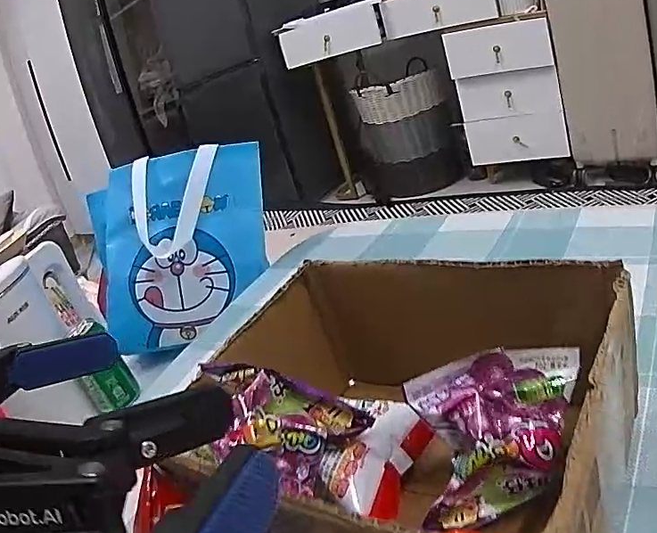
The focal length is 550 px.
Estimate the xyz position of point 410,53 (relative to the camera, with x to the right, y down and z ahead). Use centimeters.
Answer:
(31.1, -92.1, 223.6)

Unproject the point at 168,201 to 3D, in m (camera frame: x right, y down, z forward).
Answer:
(-0.205, -0.081, 0.667)

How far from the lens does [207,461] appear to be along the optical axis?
0.702 ft

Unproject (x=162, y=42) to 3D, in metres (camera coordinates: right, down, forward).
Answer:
(-0.798, -0.981, 2.243)

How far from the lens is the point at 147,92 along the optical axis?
8.491ft

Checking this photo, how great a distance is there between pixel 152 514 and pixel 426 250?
1.297 ft

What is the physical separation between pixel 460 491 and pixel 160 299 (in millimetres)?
541

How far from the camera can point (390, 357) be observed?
34.3 cm

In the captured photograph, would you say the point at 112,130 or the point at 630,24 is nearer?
the point at 630,24

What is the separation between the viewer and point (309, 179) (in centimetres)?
229.9

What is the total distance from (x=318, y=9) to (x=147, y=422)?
199.6cm

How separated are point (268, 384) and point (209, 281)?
0.458m

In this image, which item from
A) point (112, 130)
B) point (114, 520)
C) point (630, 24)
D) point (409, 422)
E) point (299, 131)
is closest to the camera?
point (114, 520)

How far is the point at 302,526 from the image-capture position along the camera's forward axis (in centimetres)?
18.1

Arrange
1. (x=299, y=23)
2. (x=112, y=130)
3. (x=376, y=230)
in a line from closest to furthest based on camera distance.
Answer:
(x=376, y=230) < (x=299, y=23) < (x=112, y=130)

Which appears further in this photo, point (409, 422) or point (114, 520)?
point (409, 422)

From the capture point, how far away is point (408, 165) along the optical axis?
1.977 m

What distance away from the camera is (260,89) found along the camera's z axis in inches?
83.15

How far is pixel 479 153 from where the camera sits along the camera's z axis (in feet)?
6.005

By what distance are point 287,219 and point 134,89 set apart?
3.877 feet

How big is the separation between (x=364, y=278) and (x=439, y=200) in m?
1.663

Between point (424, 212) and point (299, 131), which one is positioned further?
point (299, 131)

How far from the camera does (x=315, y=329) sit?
347mm
